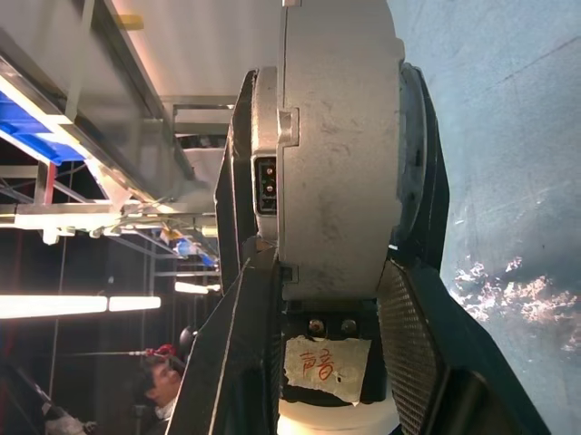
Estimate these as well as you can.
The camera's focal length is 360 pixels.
how far away is the spot at (466, 235) from the camera in this shot
[A] 12.5 cm [B] 22.1 cm [C] 4.0 cm [D] 7.1 cm
B
Which one's nearer, the spot at (453, 313) or the spot at (476, 75)?
[A] the spot at (476, 75) [B] the spot at (453, 313)
B
What depth does the camera see the motor housing at pixel (340, 154) at?
[A] 11.3 cm [B] 7.2 cm
B
What's the depth to the spot at (552, 125)?
[A] 101.5 cm [B] 54.7 cm [C] 29.4 cm [D] 15.9 cm
D
What's the z-distance of the spot at (143, 170) from the camera?
[A] 85.2 cm [B] 145.9 cm
A
